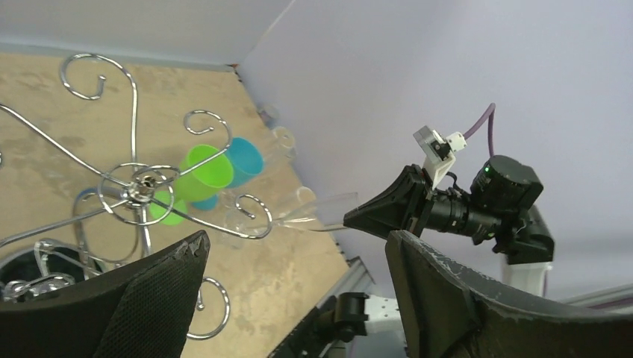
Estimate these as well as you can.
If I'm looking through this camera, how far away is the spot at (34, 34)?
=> Depth: 578 mm.
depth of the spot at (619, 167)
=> Approximately 634 mm.
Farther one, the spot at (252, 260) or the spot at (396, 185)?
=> The spot at (252, 260) is further away.
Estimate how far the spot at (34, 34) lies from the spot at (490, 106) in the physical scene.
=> Around 908 mm.
